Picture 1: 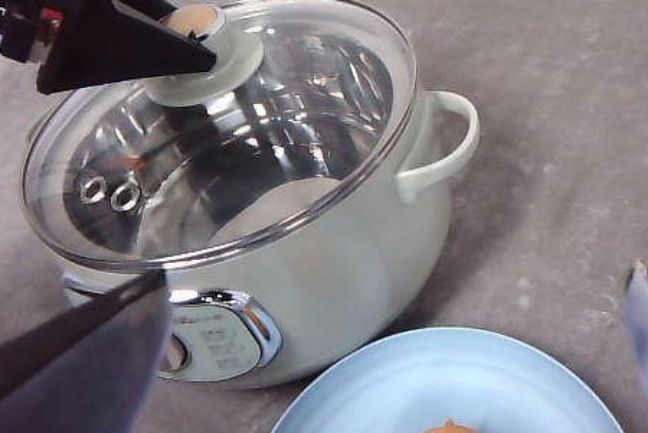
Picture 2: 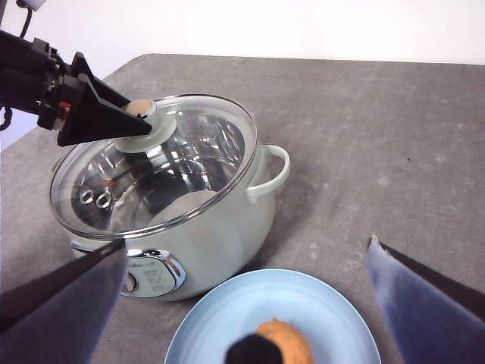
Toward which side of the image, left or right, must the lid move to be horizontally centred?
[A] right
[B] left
A
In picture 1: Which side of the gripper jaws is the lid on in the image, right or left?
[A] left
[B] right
A
